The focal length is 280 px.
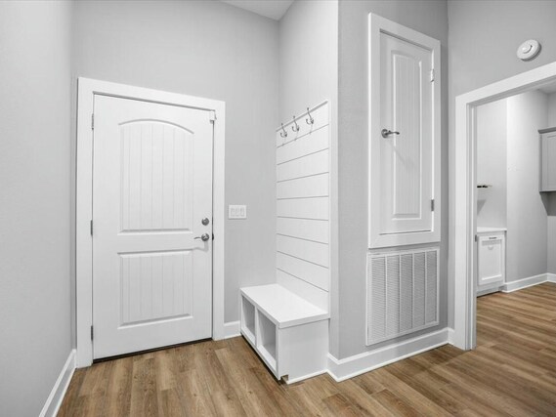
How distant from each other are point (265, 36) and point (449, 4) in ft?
5.27

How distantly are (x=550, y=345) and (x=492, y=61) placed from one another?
7.62ft

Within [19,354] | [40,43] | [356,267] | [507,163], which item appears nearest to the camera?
[19,354]

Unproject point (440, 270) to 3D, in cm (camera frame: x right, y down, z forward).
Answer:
(135, 51, 235)

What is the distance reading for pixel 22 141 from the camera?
1.21m

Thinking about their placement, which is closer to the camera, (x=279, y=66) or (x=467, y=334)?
(x=467, y=334)

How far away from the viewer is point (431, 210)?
90.4 inches

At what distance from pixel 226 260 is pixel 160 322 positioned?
709 mm

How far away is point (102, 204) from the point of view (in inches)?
81.2

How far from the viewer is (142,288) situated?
7.13ft

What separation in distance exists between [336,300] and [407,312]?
0.69 meters

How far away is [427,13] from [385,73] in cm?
77

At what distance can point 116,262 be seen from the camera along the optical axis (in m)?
2.10

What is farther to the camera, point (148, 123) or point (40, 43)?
point (148, 123)

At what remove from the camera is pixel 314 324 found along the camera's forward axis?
6.23ft

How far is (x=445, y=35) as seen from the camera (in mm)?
2389

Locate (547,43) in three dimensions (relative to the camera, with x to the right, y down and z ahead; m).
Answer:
(1.70, -1.04, 1.80)

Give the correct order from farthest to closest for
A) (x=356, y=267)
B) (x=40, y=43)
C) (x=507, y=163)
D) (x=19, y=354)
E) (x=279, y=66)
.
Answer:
(x=507, y=163) > (x=279, y=66) > (x=356, y=267) > (x=40, y=43) > (x=19, y=354)

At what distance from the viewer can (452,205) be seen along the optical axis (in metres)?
2.37

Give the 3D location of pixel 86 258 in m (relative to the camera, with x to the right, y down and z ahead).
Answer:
(-1.39, 0.36, 2.01)

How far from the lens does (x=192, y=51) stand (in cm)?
238

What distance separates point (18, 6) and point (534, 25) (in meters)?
2.89

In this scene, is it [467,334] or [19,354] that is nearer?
[19,354]
